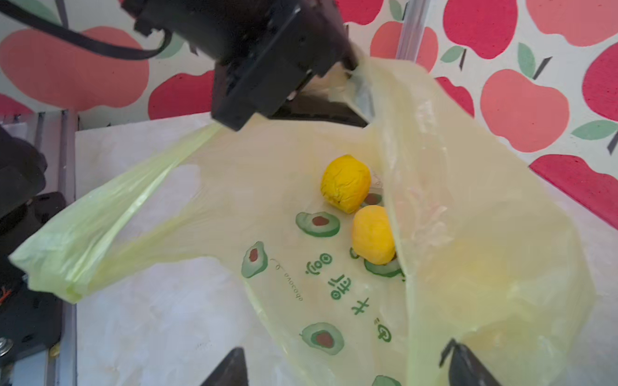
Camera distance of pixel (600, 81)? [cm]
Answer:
Somewhere near 46.1 cm.
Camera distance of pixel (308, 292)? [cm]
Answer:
Somewhere near 35.3 cm.
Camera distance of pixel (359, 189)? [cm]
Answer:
Somewhere near 40.8 cm.
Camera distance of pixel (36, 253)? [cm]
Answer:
Somewhere near 14.7 cm.
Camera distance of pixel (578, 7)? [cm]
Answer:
Somewhere near 46.5 cm.
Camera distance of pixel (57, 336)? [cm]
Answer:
Somewhere near 31.5 cm.
